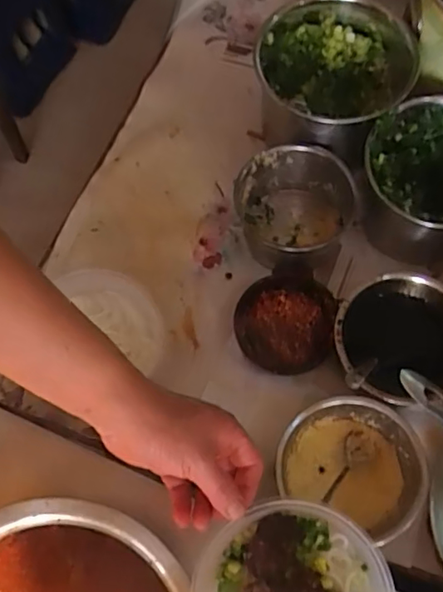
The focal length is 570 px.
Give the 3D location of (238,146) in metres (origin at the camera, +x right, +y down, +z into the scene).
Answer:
(0.023, -0.188, 0.755)

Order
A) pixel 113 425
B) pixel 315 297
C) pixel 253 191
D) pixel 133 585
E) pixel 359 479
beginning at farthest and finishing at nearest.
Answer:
pixel 253 191 > pixel 315 297 > pixel 359 479 > pixel 133 585 > pixel 113 425

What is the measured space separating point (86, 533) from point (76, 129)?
4.404 feet

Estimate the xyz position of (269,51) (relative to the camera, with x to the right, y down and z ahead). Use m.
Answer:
(0.058, -0.289, 0.715)

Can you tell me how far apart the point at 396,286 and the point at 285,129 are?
26.0cm

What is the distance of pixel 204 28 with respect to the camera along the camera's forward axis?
2.751 feet

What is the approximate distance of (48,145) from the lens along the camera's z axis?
158.6 centimetres

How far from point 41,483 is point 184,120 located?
0.498m

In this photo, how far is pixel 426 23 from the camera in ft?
2.051

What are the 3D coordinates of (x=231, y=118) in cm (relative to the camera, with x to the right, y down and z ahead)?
(1.4, -23.0, 77.7)

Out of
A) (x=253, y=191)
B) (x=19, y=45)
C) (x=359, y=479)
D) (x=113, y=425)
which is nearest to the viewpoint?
(x=113, y=425)

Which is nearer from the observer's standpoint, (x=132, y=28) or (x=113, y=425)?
(x=113, y=425)

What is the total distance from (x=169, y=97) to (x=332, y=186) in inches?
10.51

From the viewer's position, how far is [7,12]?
5.025 ft

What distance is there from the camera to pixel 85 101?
165.1 centimetres

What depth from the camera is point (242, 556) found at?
0.427 metres

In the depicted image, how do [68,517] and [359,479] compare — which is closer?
[68,517]

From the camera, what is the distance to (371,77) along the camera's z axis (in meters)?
0.706

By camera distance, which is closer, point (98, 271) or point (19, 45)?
point (98, 271)

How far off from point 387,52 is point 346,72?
0.051 metres

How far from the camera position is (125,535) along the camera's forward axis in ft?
1.514

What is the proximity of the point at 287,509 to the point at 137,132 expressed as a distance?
1.740 feet

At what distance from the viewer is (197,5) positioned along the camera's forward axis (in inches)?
33.23
